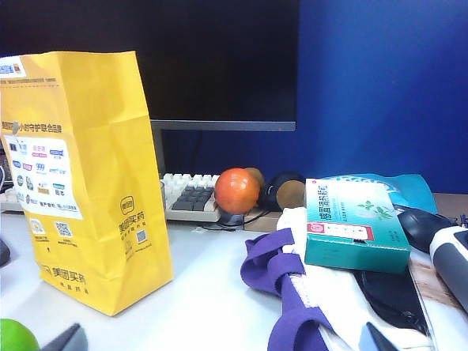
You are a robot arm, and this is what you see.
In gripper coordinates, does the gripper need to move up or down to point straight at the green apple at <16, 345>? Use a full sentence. In the gripper's own frame, pointing straight at the green apple at <16, 345> requires the gripper to move down.
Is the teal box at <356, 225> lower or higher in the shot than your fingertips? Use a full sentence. In the shot, the teal box at <356, 225> appears higher than the fingertips.
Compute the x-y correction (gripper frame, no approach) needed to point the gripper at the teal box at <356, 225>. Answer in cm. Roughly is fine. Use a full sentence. The in-plane displacement from the gripper axis to the teal box at <356, 225> amounts to 11cm right and 17cm down.
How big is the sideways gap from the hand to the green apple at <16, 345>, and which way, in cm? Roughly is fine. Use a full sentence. Laterally, the green apple at <16, 345> lies away from the gripper tips by 19cm left.
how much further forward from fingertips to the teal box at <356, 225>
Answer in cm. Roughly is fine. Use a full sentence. The teal box at <356, 225> lies ahead of the gripper tips, along the gripper axis, by 26cm.
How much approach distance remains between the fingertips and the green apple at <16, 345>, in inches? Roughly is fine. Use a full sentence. Along the gripper's pointing direction, the green apple at <16, 345> lies ahead of the fingertips by 4in.
